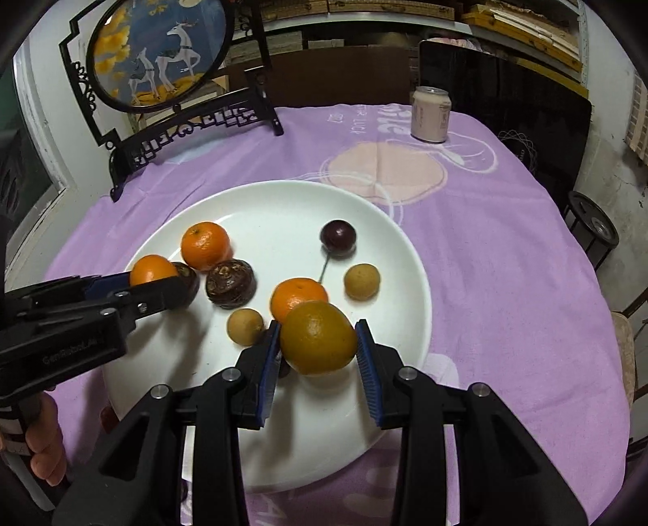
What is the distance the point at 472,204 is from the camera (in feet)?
0.766

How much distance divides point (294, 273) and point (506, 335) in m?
0.176

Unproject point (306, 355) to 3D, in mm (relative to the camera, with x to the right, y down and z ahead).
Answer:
(-6, 37, 98)

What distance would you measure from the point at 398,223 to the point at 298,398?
0.176 meters

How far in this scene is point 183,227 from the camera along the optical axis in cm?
22.5

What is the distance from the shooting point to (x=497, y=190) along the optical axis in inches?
9.60

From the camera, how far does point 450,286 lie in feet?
0.583

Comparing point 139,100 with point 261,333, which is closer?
point 261,333

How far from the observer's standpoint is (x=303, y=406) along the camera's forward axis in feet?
0.439

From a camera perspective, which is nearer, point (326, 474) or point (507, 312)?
point (326, 474)

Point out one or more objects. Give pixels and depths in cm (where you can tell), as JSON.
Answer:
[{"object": "duller orange", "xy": [319, 338], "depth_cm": 9.9}, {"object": "pale drink can", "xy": [431, 115], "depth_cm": 31.1}, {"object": "carved deer screen", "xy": [162, 57]}]

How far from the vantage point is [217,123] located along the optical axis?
1.398ft

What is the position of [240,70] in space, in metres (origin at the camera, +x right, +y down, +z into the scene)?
(-0.375, -0.903, 0.854)

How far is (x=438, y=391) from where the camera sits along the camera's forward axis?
64 mm

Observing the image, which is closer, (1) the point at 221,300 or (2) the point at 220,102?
(1) the point at 221,300

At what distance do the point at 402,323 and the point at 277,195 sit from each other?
0.551ft

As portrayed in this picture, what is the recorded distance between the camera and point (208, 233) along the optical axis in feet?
0.632

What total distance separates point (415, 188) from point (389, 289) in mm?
150
